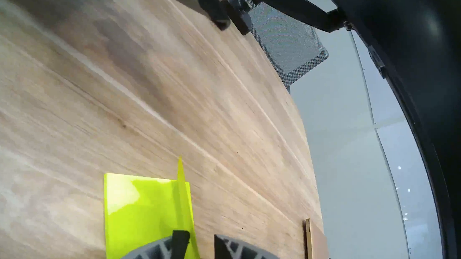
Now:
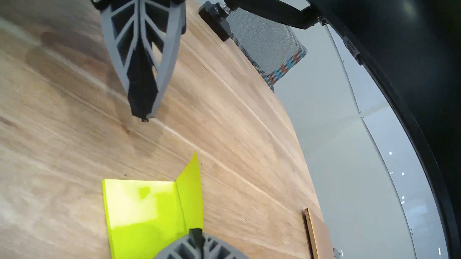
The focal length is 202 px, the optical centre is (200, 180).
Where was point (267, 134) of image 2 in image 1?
[277, 138]
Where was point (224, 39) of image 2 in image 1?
[244, 33]
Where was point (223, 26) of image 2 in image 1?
[244, 19]
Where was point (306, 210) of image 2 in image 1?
[308, 220]
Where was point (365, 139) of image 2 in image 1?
[376, 151]
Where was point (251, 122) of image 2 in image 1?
[262, 125]
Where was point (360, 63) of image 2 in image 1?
[383, 76]
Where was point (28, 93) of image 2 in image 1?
[20, 80]
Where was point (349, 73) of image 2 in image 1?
[369, 82]
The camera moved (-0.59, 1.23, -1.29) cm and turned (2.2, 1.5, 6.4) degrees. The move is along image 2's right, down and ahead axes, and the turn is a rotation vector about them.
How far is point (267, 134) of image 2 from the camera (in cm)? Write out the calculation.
Match in image 1: (277, 138)
Lens distortion: small
Without the rotation = (277, 138) rotated by (-2.2, -1.5, -6.4) degrees = (266, 139)
Disparity in y = 139 - 134 = 5 px, too small to triangulate
Depth ≈ 45.8 cm
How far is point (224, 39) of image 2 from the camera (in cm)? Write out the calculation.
Match in image 1: (244, 33)
Lens distortion: too large to triangulate
Depth ≈ 48.6 cm
